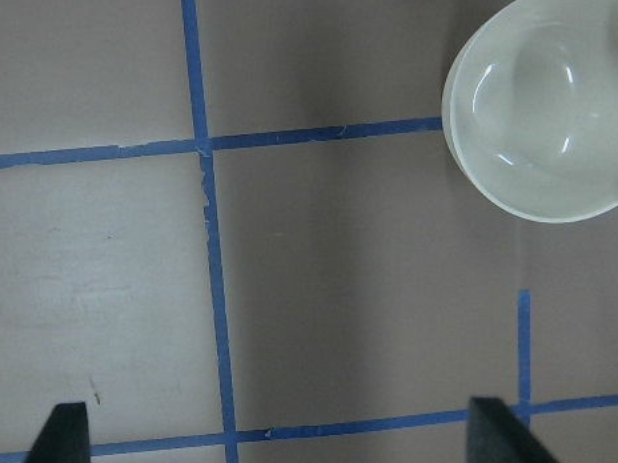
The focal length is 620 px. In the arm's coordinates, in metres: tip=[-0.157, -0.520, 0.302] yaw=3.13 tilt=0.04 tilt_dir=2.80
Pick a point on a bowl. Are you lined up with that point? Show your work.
Bowl: at (549, 103)
Spot straight below the gripper: (231, 216)
Offset right in the picture ≈ 0.240 m
Offset up in the picture ≈ 0.079 m
Picture right, in the arm's axes = (cos(yaw), sin(yaw)) = (cos(3.13), sin(3.13)) = (-1.000, 0.012)
Picture up, in the arm's axes = (-sin(yaw), cos(yaw)) = (-0.012, -1.000)
Move = offset right * picture right + offset up * picture up = 0.240 * (-1.000, 0.012) + 0.079 * (-0.012, -1.000) = (-0.241, -0.076) m
Target = tip + move = (-0.157, -0.520) + (-0.241, -0.076) = (-0.398, -0.596) m
Distance to move = sqrt((-0.241)^2 + (-0.076)^2) = 0.253 m
Lined up (within 0.02 m)? 0.253 >= 0.02, so no
